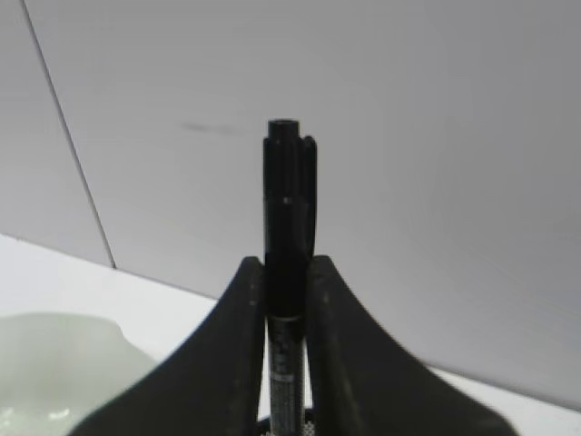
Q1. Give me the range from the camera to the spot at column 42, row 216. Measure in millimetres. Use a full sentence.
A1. From the viewpoint of this photo, the spot at column 42, row 216 is 584 millimetres away.

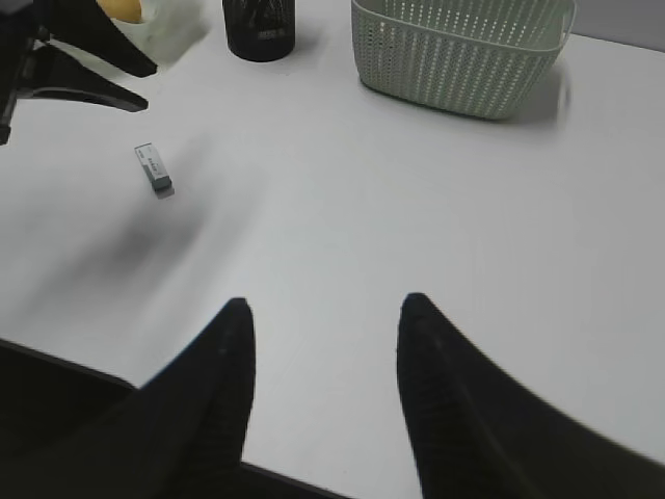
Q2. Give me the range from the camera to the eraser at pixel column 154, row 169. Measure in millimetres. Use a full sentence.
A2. From the viewpoint of this photo, the eraser at pixel column 154, row 169 is 425 millimetres away.

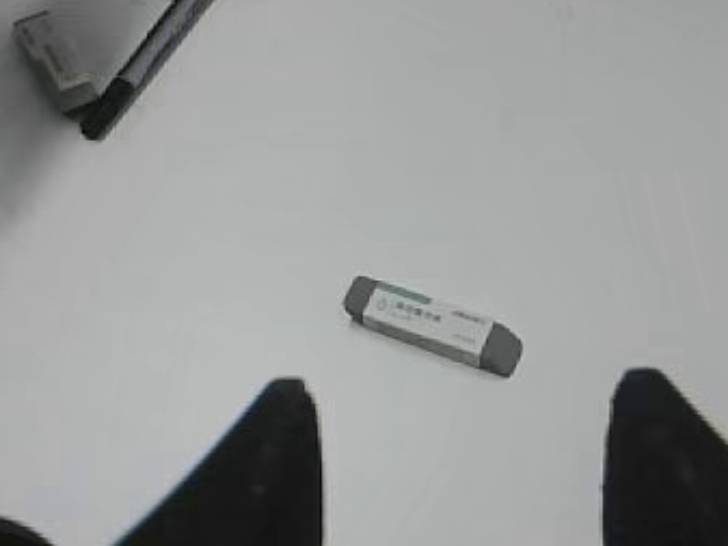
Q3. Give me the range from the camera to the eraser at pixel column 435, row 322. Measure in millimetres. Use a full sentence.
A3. From the viewpoint of this photo, the eraser at pixel column 435, row 322 is 358 millimetres away.

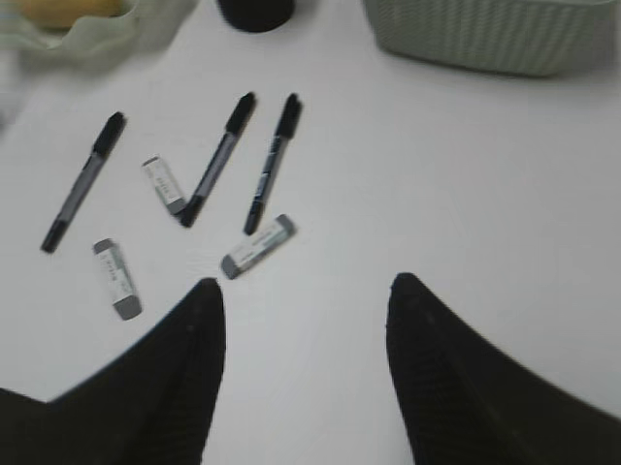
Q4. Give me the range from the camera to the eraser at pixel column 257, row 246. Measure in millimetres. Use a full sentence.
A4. From the viewpoint of this photo, the eraser at pixel column 257, row 246 is 343 millimetres away.

